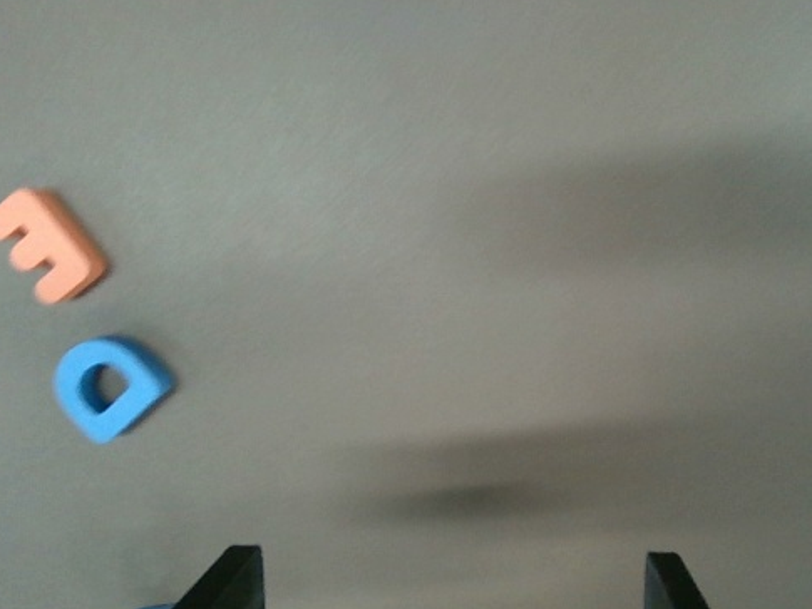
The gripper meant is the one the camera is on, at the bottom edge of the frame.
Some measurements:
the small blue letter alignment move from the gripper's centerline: 11.6cm left, 3.3cm up
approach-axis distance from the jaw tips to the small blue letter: 4.3cm
